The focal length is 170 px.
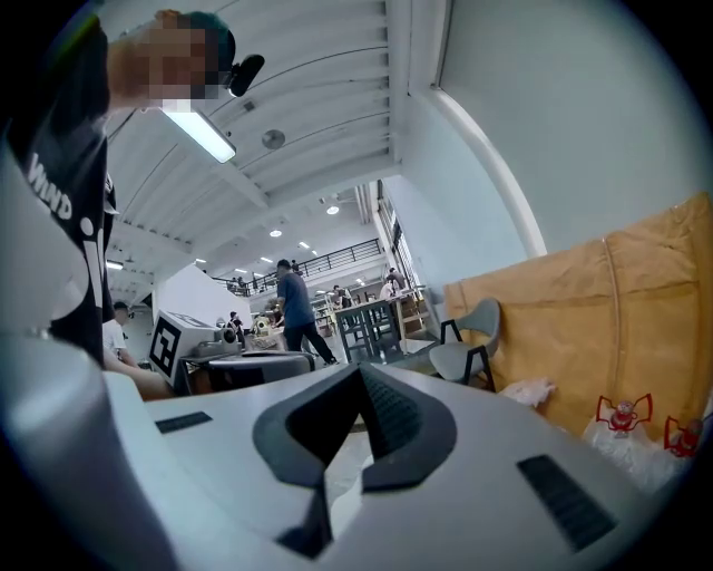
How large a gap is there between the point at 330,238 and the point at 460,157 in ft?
12.839

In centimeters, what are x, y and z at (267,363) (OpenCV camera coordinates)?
(-8.5, 7.5, 13.9)

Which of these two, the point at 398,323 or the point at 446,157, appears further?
the point at 398,323

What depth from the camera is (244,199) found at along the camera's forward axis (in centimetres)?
201.7

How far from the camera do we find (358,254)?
15.081ft

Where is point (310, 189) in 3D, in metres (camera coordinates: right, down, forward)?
(-0.645, -1.277, 2.059)

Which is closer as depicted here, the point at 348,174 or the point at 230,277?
the point at 348,174

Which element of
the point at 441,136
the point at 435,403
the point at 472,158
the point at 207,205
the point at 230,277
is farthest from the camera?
the point at 230,277

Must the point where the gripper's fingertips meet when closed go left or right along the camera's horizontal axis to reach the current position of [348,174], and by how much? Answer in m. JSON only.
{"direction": "left", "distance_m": 0.124}

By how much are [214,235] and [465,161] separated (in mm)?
3418

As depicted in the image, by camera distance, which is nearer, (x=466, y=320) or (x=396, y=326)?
(x=466, y=320)

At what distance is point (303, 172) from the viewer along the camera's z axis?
196.3cm

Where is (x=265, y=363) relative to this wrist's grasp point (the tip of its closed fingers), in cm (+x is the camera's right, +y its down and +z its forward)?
(-8.0, 2.2, 3.2)

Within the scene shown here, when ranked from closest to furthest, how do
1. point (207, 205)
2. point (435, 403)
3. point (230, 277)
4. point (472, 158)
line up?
point (435, 403) → point (472, 158) → point (207, 205) → point (230, 277)

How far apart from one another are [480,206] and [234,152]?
6.608ft

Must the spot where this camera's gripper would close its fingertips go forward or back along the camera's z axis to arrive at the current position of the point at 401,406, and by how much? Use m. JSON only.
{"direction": "back", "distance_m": 0.036}

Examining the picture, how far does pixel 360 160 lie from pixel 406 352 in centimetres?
265.2

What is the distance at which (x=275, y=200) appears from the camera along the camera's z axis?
2.103 m

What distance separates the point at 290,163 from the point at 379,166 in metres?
1.154

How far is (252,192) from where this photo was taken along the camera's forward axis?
1.788 metres

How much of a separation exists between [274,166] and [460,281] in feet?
8.069

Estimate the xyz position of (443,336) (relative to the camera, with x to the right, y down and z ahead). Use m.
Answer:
(0.745, 0.459, 1.329)

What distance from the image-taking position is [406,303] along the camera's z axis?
2.965 metres

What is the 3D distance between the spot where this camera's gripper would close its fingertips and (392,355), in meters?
2.273

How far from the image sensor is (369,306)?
7.583 feet

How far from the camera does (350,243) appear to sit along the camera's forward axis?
14.732ft

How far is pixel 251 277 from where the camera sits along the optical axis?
482.4cm
